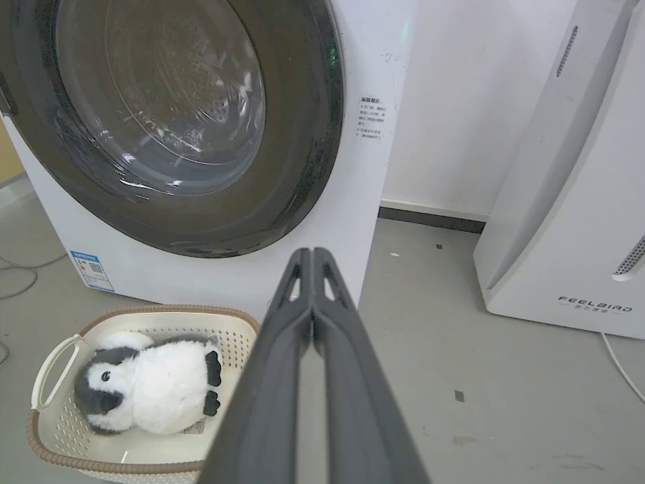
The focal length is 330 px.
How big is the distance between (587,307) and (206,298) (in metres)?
0.773

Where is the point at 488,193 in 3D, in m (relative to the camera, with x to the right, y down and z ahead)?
(0.462, -0.137, 0.939)

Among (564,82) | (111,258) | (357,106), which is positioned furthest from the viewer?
(111,258)

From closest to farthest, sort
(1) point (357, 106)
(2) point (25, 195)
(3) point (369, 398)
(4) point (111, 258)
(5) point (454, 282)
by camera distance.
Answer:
1. (3) point (369, 398)
2. (1) point (357, 106)
3. (4) point (111, 258)
4. (5) point (454, 282)
5. (2) point (25, 195)

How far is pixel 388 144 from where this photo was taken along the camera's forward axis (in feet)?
1.301

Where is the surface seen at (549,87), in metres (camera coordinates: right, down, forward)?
(0.412, -0.280, 0.605)

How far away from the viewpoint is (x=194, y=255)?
521 mm

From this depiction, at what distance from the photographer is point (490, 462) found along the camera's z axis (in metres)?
0.534

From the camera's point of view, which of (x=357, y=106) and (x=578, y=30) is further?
(x=578, y=30)

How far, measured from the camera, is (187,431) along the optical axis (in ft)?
1.704

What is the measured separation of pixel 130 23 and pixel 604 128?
661mm

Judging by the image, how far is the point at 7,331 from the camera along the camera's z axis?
2.147ft

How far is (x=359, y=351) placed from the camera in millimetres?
70

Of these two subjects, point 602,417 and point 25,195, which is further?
point 25,195

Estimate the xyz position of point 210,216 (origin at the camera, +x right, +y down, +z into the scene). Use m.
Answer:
(-0.164, -0.038, 0.479)

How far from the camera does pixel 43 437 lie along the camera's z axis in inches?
15.21

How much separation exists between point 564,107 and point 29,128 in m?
0.829

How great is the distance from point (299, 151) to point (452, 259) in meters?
0.681

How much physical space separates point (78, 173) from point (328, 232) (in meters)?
0.396

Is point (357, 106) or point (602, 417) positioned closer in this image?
point (357, 106)

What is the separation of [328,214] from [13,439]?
63.0 centimetres

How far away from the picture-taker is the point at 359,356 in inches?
2.73

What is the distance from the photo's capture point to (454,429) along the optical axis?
57.3cm
